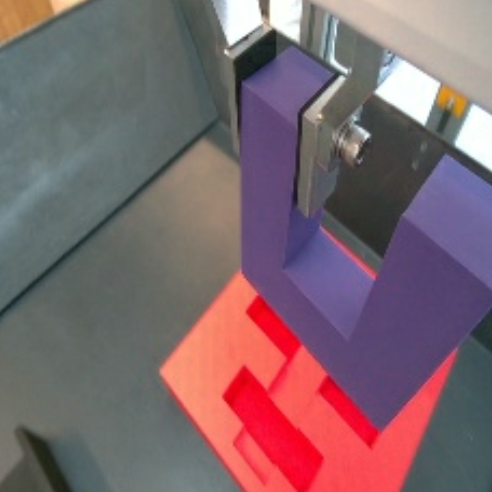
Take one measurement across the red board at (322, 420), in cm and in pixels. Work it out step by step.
Actual size: about 25.1 cm
Edge pixels: (170, 361), (413, 455)
Size in the image = sqrt((413 - 170)^2 + (455 - 361)^2) = 261 px
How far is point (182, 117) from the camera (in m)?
0.562
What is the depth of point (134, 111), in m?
0.521
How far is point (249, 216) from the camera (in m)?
0.167
